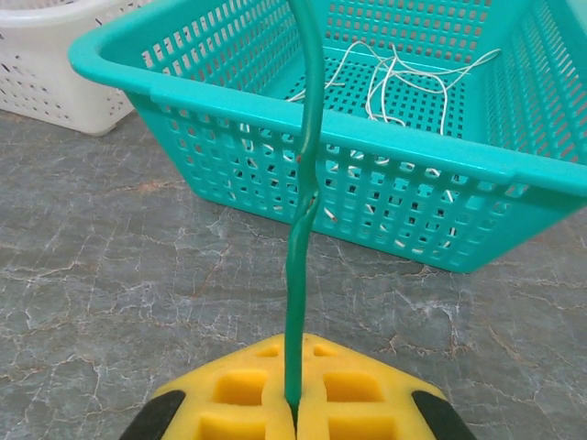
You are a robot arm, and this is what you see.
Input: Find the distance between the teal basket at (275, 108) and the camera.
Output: 13.6 centimeters
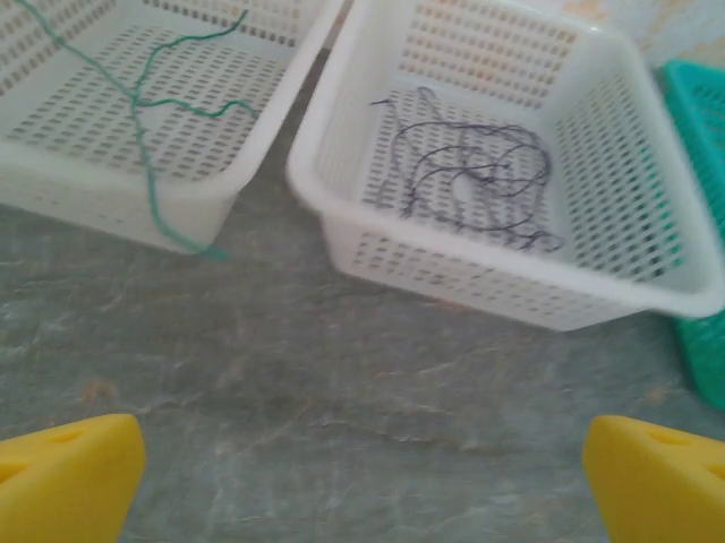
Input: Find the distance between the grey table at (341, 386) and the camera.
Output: 28.4 centimeters
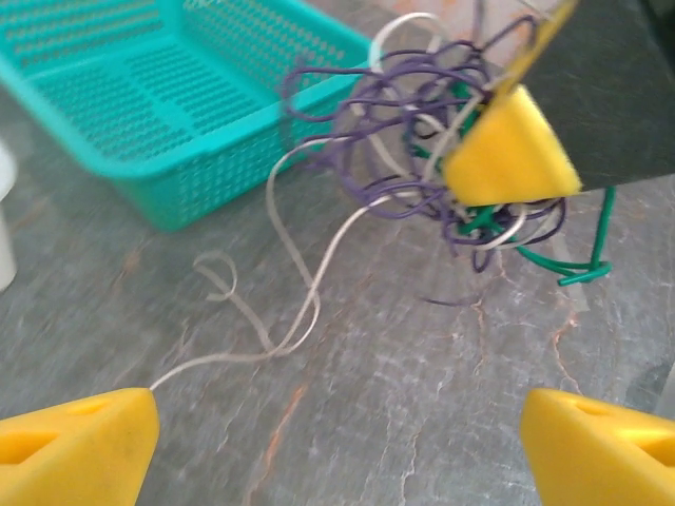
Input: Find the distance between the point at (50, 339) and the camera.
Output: 27.9 centimeters
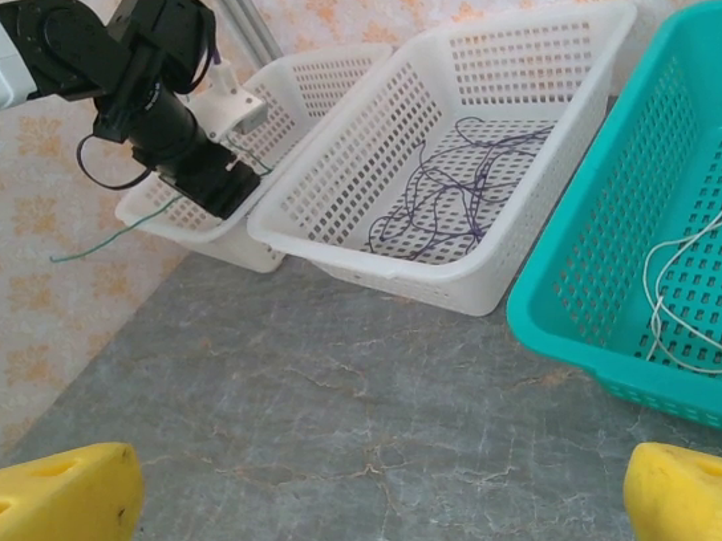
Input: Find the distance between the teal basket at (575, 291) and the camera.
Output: 32.4 centimeters
